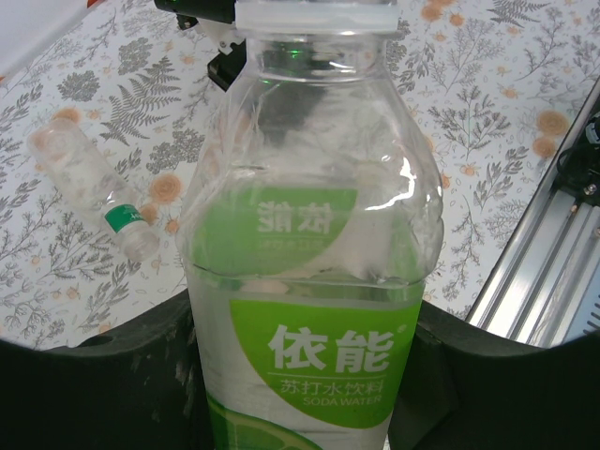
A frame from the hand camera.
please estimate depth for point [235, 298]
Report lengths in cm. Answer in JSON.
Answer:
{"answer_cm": 8.0}
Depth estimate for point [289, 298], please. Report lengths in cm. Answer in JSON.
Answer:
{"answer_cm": 7.9}
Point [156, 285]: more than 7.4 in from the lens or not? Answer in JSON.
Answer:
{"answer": true}
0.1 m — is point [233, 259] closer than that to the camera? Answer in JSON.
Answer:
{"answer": true}
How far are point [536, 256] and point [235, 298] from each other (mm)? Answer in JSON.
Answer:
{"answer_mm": 441}
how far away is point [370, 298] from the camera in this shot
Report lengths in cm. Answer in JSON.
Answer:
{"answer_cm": 7.9}
